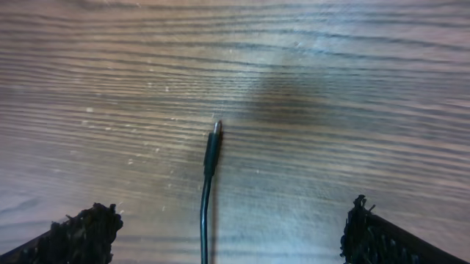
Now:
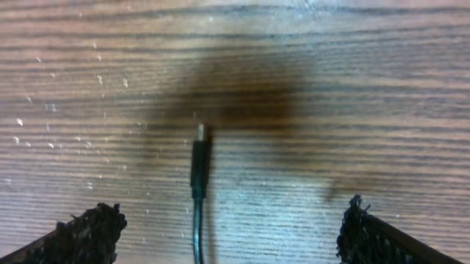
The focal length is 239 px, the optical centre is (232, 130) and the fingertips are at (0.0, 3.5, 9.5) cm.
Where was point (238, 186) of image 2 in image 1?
[239, 171]
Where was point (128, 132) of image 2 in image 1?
[163, 124]
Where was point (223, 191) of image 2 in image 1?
[228, 174]
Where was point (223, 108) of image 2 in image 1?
[234, 112]
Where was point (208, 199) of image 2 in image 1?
[216, 179]
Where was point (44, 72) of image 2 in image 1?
[112, 77]
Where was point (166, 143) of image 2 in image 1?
[189, 134]
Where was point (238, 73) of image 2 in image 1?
[246, 89]
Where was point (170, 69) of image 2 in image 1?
[199, 82]
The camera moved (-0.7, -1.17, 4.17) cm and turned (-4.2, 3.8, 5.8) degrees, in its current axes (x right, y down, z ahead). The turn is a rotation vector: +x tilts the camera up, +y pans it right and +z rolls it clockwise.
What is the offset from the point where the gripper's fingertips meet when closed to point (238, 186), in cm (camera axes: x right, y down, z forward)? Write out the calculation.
Same point in image 1: (239, 171)
Lens distortion: small
With the camera's turn undone = (239, 171) rotated by (4.2, -3.8, -5.8) degrees = (226, 153)
Disparity in y = 153 − 186 = -33 px
Pixels from centre = 153 − 130 = 23 px
Depth = (focal length × move down − pixels from centre × move ahead) / disparity = (239 × (-1.17) − 23 × 4.17) / (-33) = (-279.63 − 95.91) / (-33) = -375.54 / (-33) = 11.4 cm
Right of the camera = (x − centre x) × depth / focal length = (238 − 232) × 11.4 / 239 = 0.3 cm
Down from the camera = (y − centre y) × depth / focal length = (186 − 130) × 11.4 / 239 = 2.7 cm
From the fingertips = (right, down, depth) − fingertips = (0.3, 2.7, 11.4) − (0.0, 3.5, 9.5) = (0.3, -0.8, 1.9) cm
Between the fingers? no
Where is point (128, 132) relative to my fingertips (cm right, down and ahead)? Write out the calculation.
Same point in image 1: (163, 124)
Lens distortion: small
With the camera's turn undone = (163, 124) rotated by (4.2, -3.8, -5.8) degrees = (144, 114)
Disparity in y = 114 − 132 = -18 px
Pixels from centre = 114 − 130 = -16 px
Depth = (focal length × move down − pixels from centre × move ahead) / disparity = (239 × (-1.17) − (-16) × 4.17) / (-18) = (-279.63 − (-66.72)) / (-18) = -212.91 / (-18) = 11.8 cm
Right of the camera = (x − centre x) × depth / focal length = (128 − 232) × 11.8 / 239 = -5.1 cm
Down from the camera = (y − centre y) × depth / focal length = (132 − 130) × 11.8 / 239 = 0.1 cm
From the fingertips = (right, down, depth) − fingertips = (-5.1, 0.1, 11.8) − (0.0, 3.5, 9.5) = (-5.1, -3.4, 2.3) cm
Between the fingers? no
